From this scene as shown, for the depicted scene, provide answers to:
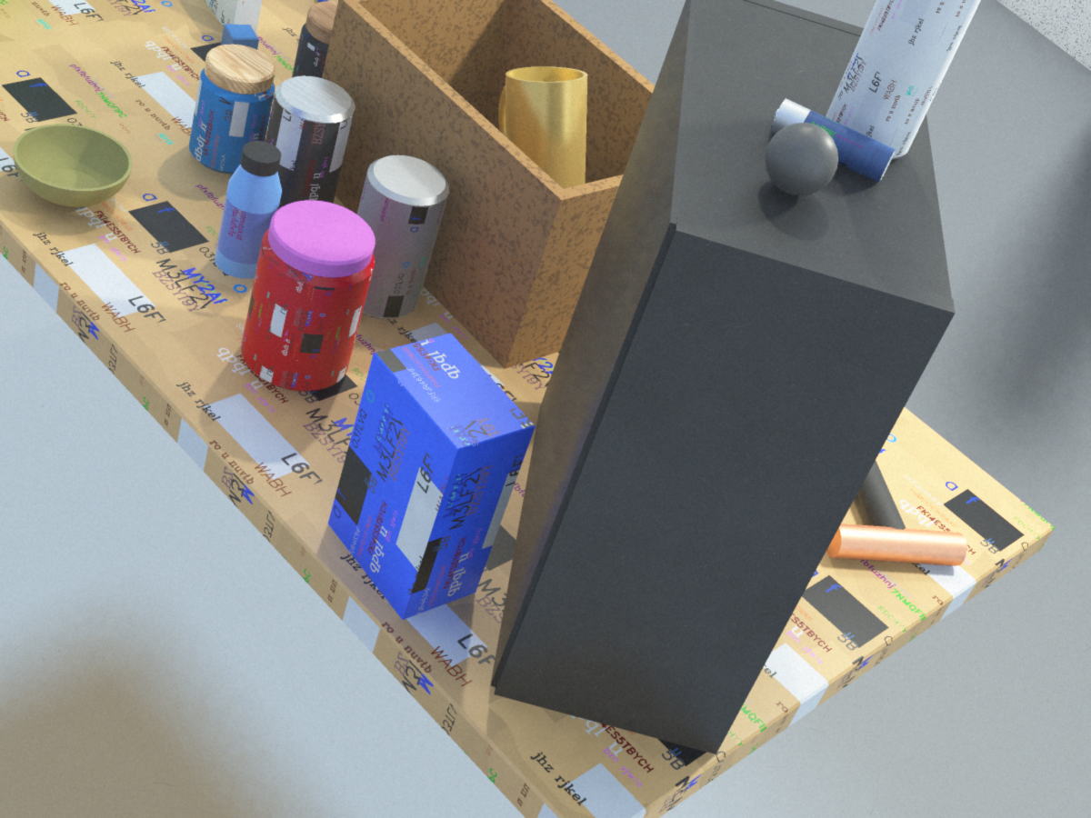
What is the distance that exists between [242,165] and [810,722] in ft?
3.601

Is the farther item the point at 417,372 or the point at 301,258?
the point at 301,258

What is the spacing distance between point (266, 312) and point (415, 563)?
0.816 feet

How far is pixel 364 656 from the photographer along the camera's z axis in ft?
6.423

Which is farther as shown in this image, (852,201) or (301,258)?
(301,258)

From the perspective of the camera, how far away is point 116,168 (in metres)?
1.413

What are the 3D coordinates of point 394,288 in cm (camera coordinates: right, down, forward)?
(-12.2, -9.7, 136.2)

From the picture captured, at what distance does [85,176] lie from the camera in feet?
4.643

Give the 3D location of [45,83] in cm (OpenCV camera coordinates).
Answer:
(-44.6, -29.1, 150.9)

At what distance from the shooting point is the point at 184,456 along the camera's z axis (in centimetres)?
212.1

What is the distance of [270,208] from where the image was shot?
1.340 metres

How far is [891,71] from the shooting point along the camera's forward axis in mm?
958

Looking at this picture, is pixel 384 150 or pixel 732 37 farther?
pixel 384 150

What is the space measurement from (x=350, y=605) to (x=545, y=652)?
0.151 metres

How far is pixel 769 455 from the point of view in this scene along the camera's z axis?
0.968 m

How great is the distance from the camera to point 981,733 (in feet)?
7.012

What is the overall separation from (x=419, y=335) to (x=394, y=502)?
0.291 m
